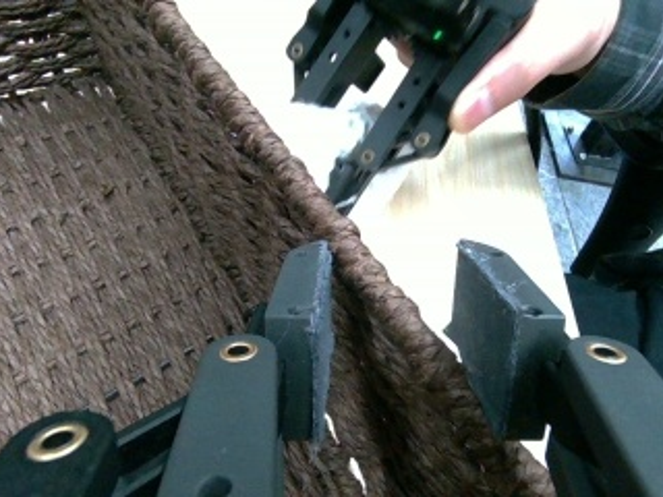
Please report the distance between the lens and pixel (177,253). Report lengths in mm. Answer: 238 mm
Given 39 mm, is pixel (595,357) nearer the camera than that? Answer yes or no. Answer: no
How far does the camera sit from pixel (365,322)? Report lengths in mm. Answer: 107 mm
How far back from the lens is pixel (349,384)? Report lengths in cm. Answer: 15.2 cm
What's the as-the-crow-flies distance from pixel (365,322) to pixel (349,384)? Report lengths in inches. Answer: 2.1 in
